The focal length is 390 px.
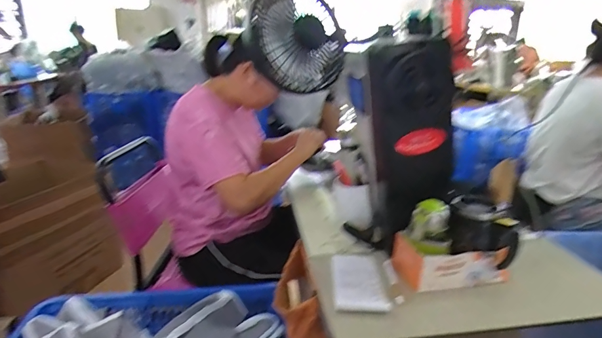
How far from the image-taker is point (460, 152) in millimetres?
1948

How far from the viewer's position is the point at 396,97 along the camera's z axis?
650 mm

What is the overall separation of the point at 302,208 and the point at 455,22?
1.926 feet

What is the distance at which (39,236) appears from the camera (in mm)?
1490

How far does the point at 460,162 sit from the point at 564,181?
1.717ft

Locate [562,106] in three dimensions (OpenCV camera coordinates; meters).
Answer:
(1.022, -0.245, 1.512)

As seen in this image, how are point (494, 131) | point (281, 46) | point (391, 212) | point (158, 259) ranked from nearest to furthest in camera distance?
point (281, 46) < point (391, 212) < point (158, 259) < point (494, 131)

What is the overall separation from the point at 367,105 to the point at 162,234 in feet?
2.271

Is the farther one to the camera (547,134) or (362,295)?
(547,134)

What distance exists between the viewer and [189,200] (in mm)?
1096

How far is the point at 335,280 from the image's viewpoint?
0.695 meters

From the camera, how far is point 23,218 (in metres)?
1.453

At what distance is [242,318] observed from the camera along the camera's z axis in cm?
94.6

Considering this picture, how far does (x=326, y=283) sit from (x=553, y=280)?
465mm

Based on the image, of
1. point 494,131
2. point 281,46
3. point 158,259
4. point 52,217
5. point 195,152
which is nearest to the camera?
point 281,46

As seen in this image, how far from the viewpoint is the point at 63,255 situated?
1592 millimetres

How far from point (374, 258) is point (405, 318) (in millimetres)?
177

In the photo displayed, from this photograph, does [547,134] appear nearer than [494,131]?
Yes

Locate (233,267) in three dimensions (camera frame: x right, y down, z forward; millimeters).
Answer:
(-181, 266, 1043)

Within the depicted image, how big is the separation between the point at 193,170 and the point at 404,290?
648 mm

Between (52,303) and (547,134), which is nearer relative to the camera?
(52,303)

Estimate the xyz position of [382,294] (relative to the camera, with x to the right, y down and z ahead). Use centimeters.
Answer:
(13.9, 21.4, 65.9)

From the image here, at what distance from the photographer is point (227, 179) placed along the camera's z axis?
3.109ft
